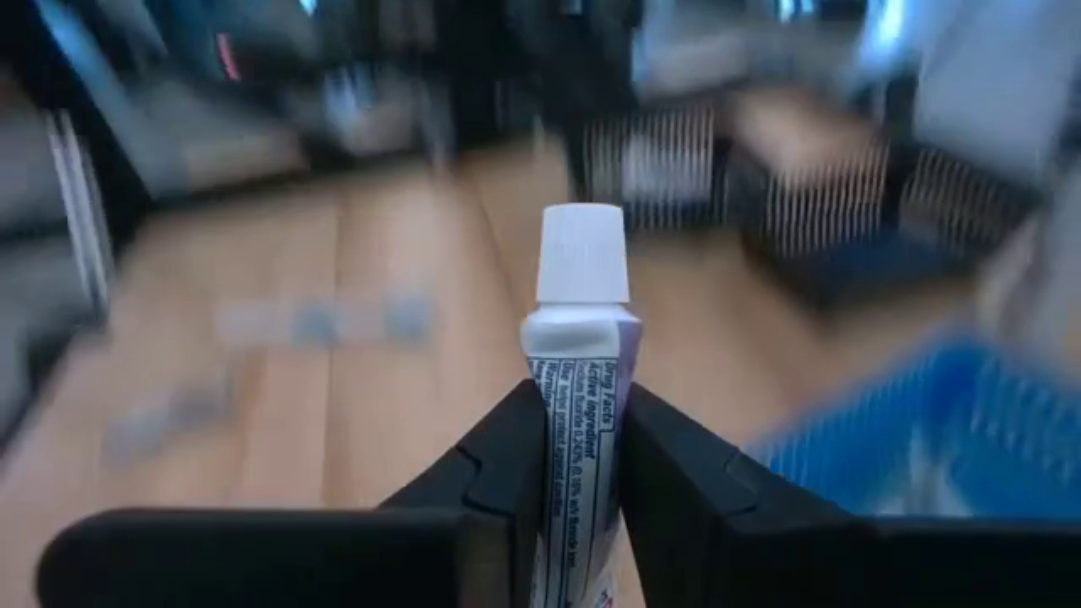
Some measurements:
How wide is the cap from the gripper's point of view (mm)?
Answer:
roughly 15 millimetres
Report the depth value at the small white tube. I need it in mm.
Answer:
roughly 91 millimetres
Which is the closer of the two, the cap or the blue slotted plastic basket?
Answer:
the cap
